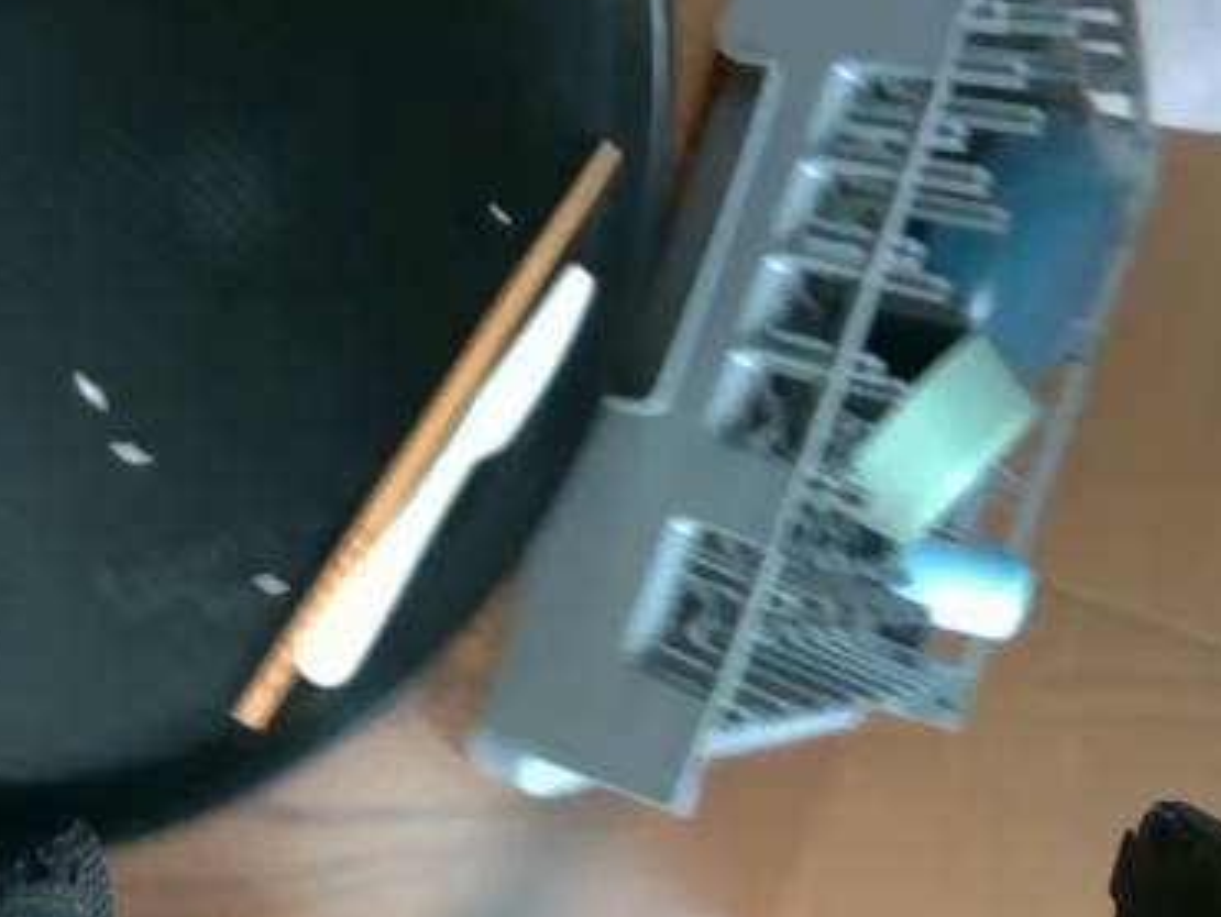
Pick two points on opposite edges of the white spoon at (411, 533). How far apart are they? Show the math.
True span ≈ 17.5 cm
Edges: (311, 682), (586, 274)
Span in pixels = √((586 − 311)² + (682 − 274)²) = 492 px
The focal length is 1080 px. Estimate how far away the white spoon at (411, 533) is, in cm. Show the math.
Distance = focal length × true span ÷ span in pixels = 1080 × 17.5 ÷ 492 = 38.4 cm
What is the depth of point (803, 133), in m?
0.417
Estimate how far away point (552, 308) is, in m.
0.395
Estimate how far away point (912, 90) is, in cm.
40.9
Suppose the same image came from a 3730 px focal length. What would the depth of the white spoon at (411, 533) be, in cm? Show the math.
Distance = focal length × true span ÷ span in pixels = 3730 × 17.5 ÷ 492 = 132.7 cm
